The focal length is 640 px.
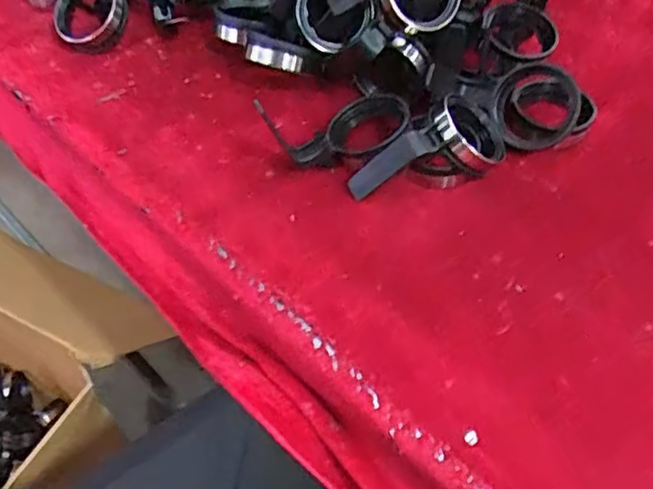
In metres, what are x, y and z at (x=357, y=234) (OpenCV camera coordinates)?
(0.024, -0.008, 0.493)

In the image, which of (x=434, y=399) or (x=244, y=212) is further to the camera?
(x=244, y=212)

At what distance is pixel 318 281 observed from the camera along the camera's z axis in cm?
46.3

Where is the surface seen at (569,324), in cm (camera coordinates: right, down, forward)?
(16.9, 5.6, 44.8)

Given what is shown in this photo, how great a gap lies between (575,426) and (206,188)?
12.69 inches

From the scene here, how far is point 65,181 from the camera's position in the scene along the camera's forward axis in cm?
63.3

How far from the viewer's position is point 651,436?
0.393 meters

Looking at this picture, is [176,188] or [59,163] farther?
[59,163]

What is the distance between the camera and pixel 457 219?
50.9 centimetres

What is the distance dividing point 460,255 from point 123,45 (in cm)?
42.3

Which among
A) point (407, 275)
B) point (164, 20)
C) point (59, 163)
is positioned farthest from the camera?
point (164, 20)

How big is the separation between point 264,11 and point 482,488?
47.6cm

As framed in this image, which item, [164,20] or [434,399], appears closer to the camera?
[434,399]

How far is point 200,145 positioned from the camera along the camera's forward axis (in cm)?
56.4

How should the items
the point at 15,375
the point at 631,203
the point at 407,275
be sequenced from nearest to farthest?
the point at 407,275 → the point at 631,203 → the point at 15,375

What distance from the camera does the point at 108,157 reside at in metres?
0.545

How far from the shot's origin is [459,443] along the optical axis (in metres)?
0.390

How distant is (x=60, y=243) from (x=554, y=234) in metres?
1.315

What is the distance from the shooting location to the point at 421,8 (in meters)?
0.584

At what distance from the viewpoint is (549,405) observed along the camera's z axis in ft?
1.335

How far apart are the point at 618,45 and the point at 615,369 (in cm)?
41.2

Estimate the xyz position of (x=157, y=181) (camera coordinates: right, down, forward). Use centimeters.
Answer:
(-13.8, -5.2, 52.6)

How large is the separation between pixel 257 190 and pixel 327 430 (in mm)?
202
